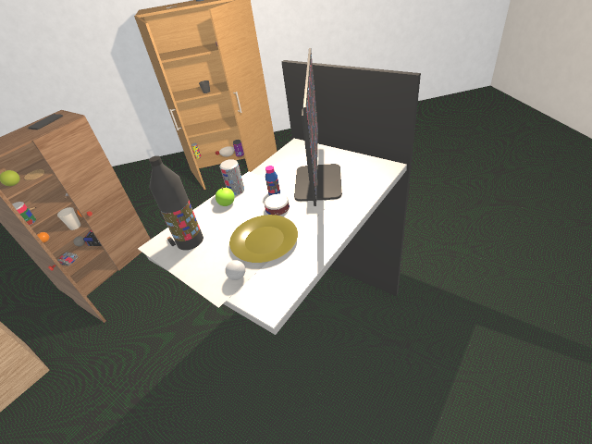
**In this image, is the can at (x=232, y=176) over 2 metres away from the camera? Write 1 for yes and 0 for no.**
0

**In this photo, does the ball at (x=235, y=270) lie less than 2 metres from the point the shot was taken from? Write 1 for yes and 0 for no.**
1

**whether pixel (x=306, y=173) is farther from the viewer than pixel (x=203, y=193)
Write 1 for yes and 0 for no.**
0

**Would you say pixel (x=92, y=149) or the bottle at (x=272, y=180) is farther from the camera?**
I'd go with pixel (x=92, y=149).

**Let me know the depth of pixel (x=271, y=224). Round it.**
Roughly 1.2 metres.

**For this image, determine the depth of pixel (x=325, y=151). Round it.**
It's 1.5 metres away.

**Estimate how far from the lens pixel (x=386, y=165) is. Round it.**
The camera is 1.4 metres from pixel (x=386, y=165).

